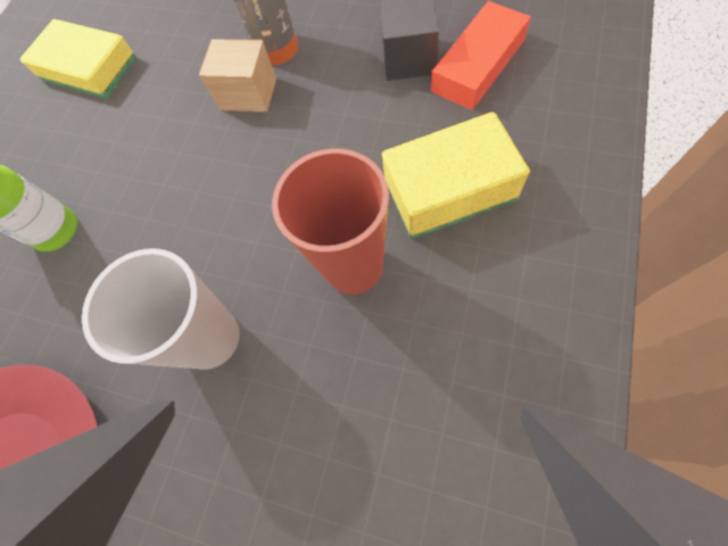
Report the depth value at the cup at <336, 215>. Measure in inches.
Depth: 12.0 in.
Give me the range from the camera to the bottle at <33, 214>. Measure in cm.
The camera is 33.6 cm from the bottle at <33, 214>.
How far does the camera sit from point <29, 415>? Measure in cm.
Around 31.5 cm.
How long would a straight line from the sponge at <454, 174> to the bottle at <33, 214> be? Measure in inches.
Around 12.9 in, point to point.
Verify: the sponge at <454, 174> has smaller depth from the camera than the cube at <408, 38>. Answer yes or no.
Yes.
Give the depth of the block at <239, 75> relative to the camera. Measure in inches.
The depth is 14.3 in.
